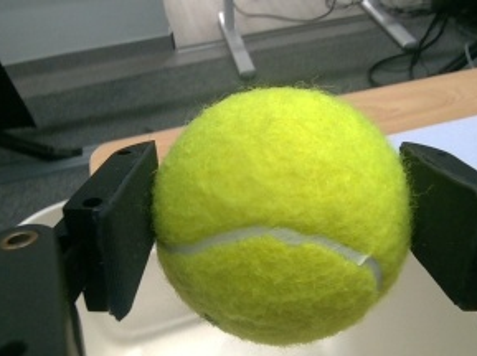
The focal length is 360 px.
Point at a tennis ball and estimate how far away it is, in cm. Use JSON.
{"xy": [281, 192], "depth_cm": 8.1}
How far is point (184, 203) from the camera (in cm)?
9.1
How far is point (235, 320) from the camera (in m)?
0.091
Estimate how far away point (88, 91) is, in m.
1.507
